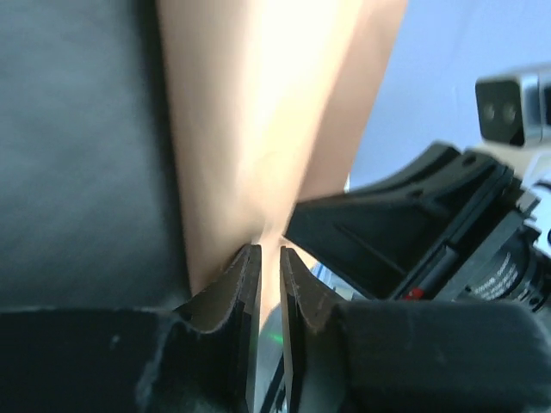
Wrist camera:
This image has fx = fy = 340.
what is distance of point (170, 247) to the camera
Around 11.2 centimeters

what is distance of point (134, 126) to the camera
Around 8.2 centimeters

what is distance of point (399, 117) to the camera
Around 50.5 centimeters

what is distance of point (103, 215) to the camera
Around 8.0 centimeters

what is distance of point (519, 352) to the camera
Around 3.1 centimeters

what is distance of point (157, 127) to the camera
Around 9.1 centimeters

